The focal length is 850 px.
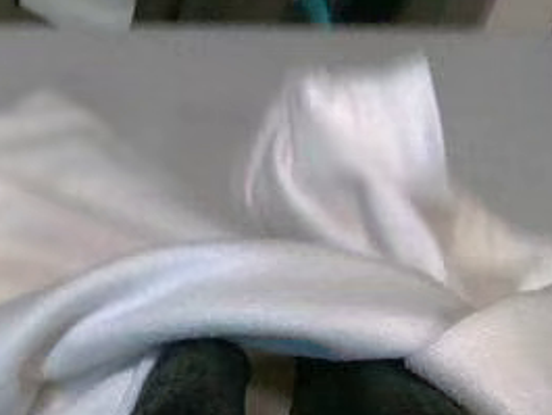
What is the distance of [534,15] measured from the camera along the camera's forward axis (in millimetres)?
976

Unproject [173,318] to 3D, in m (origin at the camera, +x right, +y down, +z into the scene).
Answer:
(-0.011, 0.012, 0.088)

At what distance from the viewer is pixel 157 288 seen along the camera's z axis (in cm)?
9.2

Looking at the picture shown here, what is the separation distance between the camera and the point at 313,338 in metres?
0.083

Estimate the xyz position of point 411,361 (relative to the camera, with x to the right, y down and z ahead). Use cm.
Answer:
(1.3, 1.5, 8.2)

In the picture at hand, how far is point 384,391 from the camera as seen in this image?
0.250 feet

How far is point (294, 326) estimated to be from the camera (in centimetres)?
8.4

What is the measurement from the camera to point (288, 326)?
8.4 centimetres

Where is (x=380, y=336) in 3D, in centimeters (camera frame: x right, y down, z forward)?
(1.0, 1.3, 8.2)

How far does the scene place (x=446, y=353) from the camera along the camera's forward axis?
0.082 meters

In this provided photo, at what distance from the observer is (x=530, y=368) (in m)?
0.088

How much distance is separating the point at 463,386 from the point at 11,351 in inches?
2.17

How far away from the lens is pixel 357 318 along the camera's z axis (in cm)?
8.4
